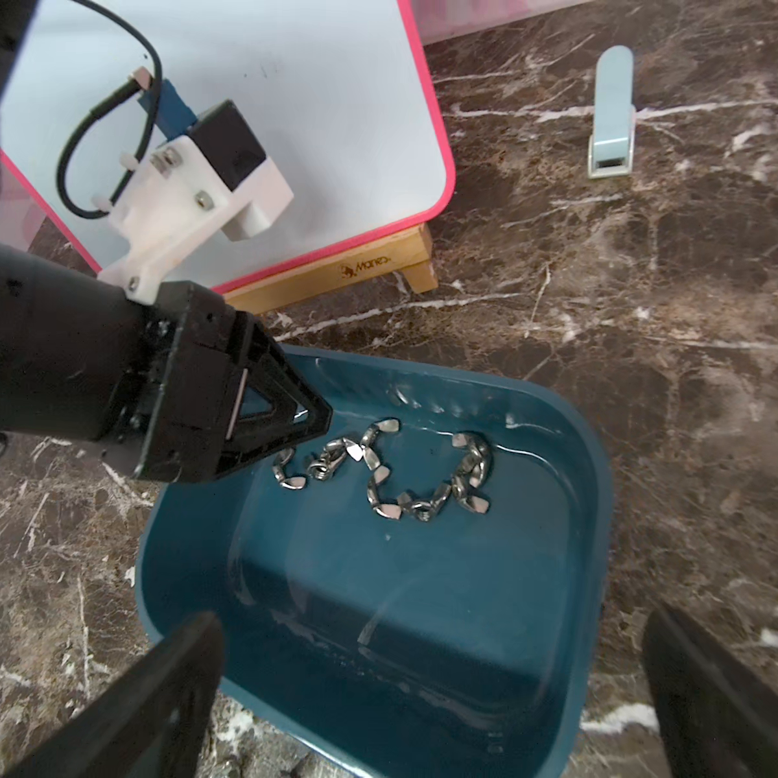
> What lateral direction in this image must the pink-rimmed whiteboard located at (319, 69) travel to become aligned with the gripper?
right
> If the fingertips moved straight toward the wooden stand located at (397, 252) and could travel 0.3 m, would they fall short of it?
No
> To put the pink-rimmed whiteboard located at (319, 69) at the wooden stand located at (397, 252), which way in the frame must it move? Answer with up or down.
down
> Picture the gripper moving 0.53 m forward the way it points: would its fingertips end up short of the pink-rimmed whiteboard located at (319, 69)?
No
